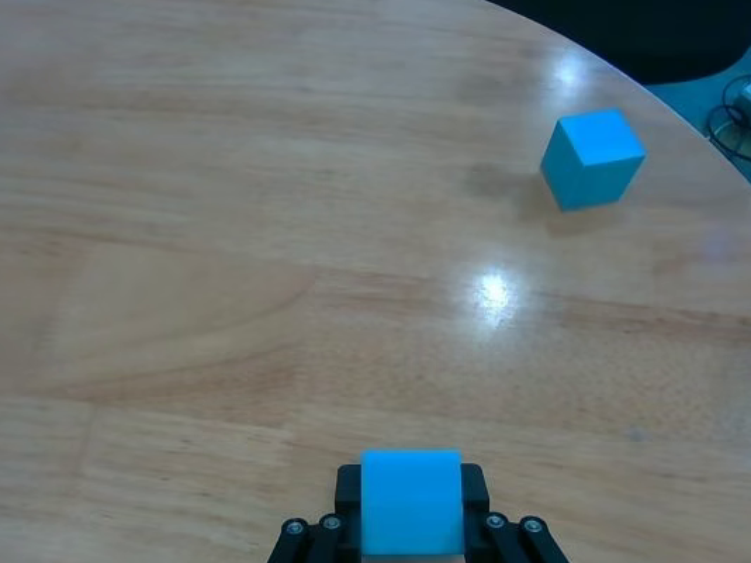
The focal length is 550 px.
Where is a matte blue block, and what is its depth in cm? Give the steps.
Location: (594, 159)
Opposite edges: (541, 168), (643, 148)
Apparent span = √((643 - 541)² + (168 - 148)²) = 104 px
Real span ≈ 4.6 cm
Depth = focal length · real span / apparent span = 550 · 4.6 / 104 = 24.3 cm
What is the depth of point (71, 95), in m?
0.294
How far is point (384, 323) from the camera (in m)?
0.236
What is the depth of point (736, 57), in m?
0.887
